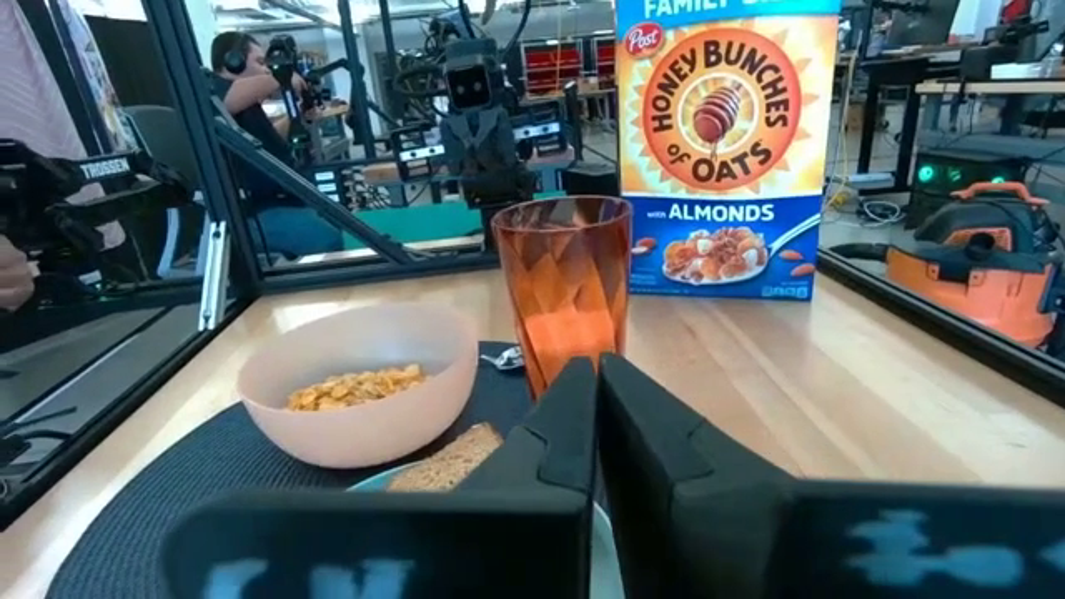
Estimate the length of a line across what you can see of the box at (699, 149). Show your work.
Actual span ≈ 19.1 cm
Edge pixels: (619, 149), (826, 149)
Span in pixels = 826 − 619 = 207 px
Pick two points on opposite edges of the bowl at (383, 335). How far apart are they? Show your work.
Actual span ≈ 14.7 cm
Edge pixels: (254, 423), (477, 349)
Span in pixels = √((477 − 254)² + (423 − 349)²) = 235 px
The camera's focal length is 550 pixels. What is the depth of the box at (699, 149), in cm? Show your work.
Depth = focal length × actual span ÷ span in pixels = 550 × 19.1 ÷ 207 = 50.7 cm
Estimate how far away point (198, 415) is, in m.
0.467
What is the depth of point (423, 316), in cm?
47.6
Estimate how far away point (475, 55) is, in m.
0.567
